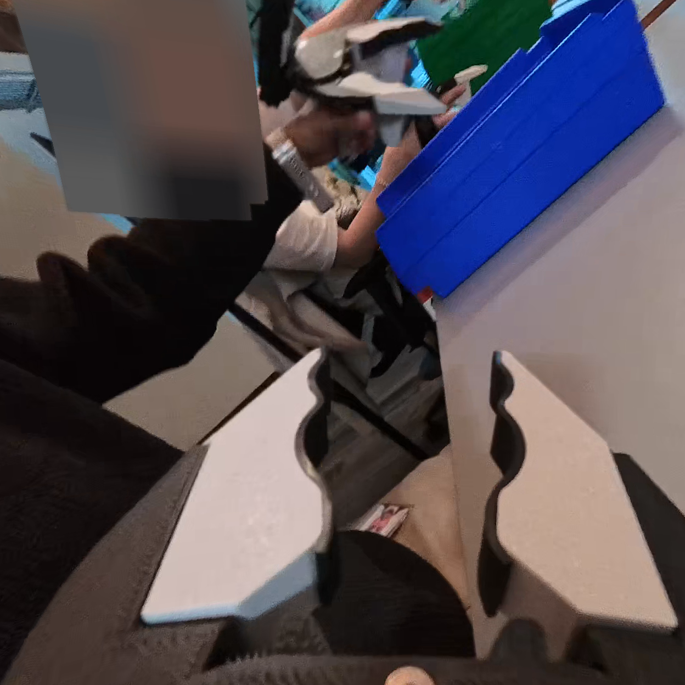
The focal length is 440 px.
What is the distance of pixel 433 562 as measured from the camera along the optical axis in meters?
0.321

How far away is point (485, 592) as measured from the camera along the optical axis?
73 mm

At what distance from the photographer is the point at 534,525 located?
0.067 metres

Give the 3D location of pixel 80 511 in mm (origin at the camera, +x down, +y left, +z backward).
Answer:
(97, 141, -263)

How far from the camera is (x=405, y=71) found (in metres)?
0.521

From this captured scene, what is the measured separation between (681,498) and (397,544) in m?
0.233

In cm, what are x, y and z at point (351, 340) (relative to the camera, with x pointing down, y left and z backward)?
(0.3, -3.6, -115.9)

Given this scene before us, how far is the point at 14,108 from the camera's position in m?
4.117

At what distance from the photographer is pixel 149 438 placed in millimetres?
357

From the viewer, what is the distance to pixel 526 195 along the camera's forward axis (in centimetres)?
41.5

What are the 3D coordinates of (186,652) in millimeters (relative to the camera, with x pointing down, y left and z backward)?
(41, 20, -57)

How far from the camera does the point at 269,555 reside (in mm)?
69

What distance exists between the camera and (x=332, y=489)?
2029mm

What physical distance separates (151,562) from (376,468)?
1.847 meters

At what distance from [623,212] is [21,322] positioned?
484 millimetres
